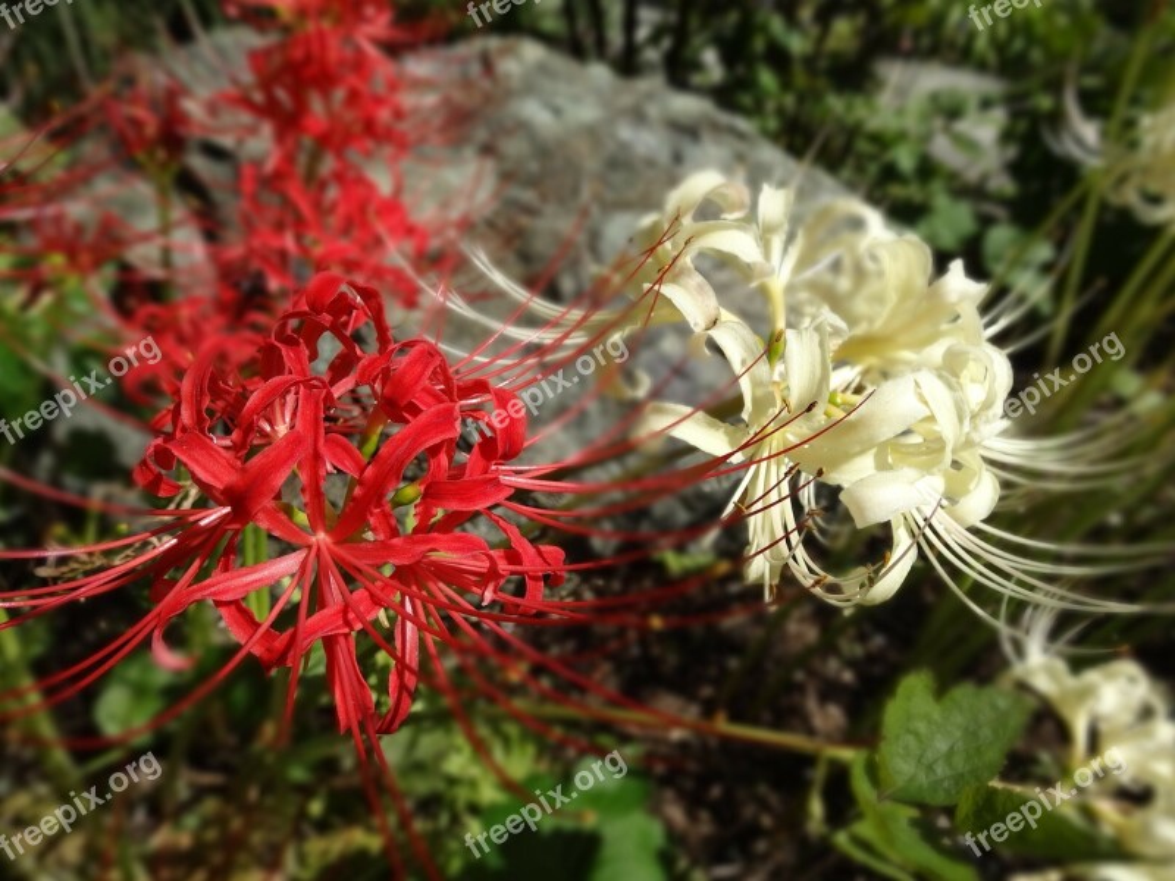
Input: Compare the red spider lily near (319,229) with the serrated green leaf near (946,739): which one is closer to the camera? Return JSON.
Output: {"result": "serrated green leaf"}
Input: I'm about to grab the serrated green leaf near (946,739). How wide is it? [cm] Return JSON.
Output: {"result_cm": 4.3}
